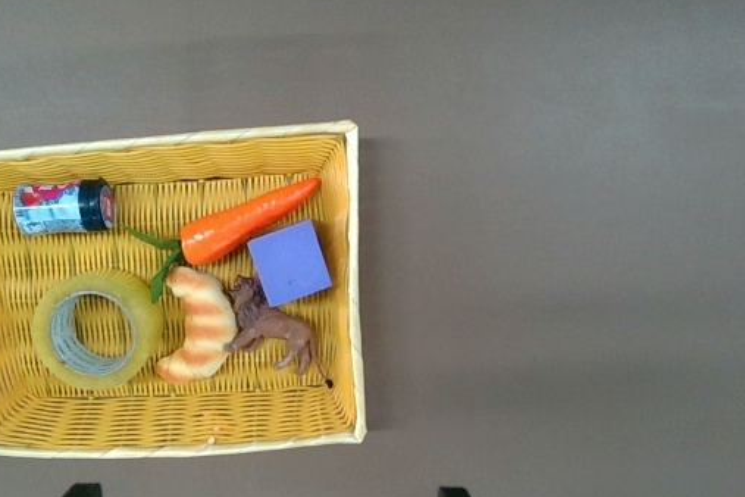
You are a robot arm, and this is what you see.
width of the small jar in scene ... 4.2 centimetres.
the tape depth estimate ... 54.2 centimetres.
the tape physical width ... 11.9 centimetres.
the tape at (x=69, y=360) → the carrot at (x=207, y=238) length ... 17.9 centimetres.
the small jar end-to-end length ... 8.6 centimetres.
